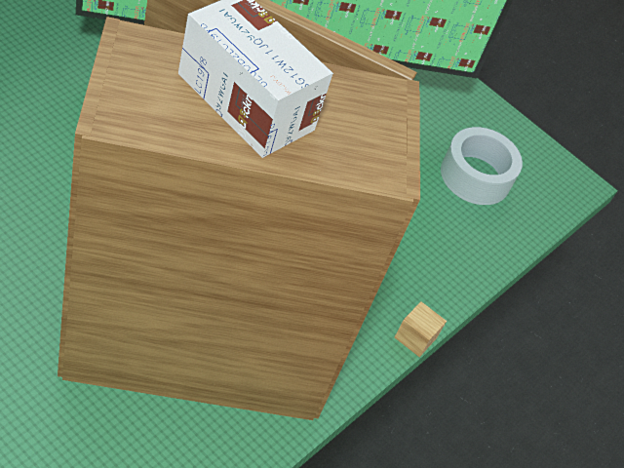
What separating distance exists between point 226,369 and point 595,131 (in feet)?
5.474

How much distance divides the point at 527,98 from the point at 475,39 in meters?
1.156

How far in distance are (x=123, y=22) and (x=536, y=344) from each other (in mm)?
1386

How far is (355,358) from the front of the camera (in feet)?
4.387

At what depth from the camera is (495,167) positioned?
5.219 feet

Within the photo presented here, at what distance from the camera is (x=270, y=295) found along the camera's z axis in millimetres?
1082

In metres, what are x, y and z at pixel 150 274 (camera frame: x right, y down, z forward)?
(-0.158, 0.040, 1.065)

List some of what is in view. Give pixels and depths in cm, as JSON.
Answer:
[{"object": "box", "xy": [253, 73], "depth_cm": 90.7}, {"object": "block", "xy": [420, 329], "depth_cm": 133.6}]

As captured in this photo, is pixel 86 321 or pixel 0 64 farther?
pixel 0 64

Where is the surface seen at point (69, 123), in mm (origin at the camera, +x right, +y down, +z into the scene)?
(-327, -150, 1469)

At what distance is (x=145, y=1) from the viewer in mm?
1459

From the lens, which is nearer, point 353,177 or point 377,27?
point 353,177

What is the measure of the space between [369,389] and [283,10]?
48.3 cm

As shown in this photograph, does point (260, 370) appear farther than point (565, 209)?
No

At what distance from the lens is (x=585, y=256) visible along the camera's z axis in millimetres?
2356

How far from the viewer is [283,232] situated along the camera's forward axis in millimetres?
1003

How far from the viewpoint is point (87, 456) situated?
1.182 meters

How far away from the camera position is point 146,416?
4.026 feet
